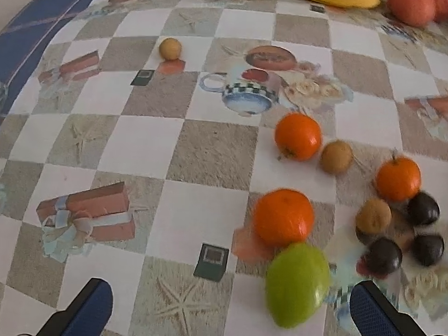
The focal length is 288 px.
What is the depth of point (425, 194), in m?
0.18
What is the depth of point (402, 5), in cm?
27.0
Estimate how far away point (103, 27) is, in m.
0.31
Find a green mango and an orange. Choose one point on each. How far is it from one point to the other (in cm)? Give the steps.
Green mango: pixel (297, 284), depth ≈ 15.2 cm
Orange: pixel (283, 217), depth ≈ 17.1 cm
Difference across the image ≈ 3.7 cm
Depth difference = 17.1 - 15.2 = 1.9 cm
Distance = √(difference across the image² + depth difference²) = √(3.7² + 1.9²) = 4.2 cm
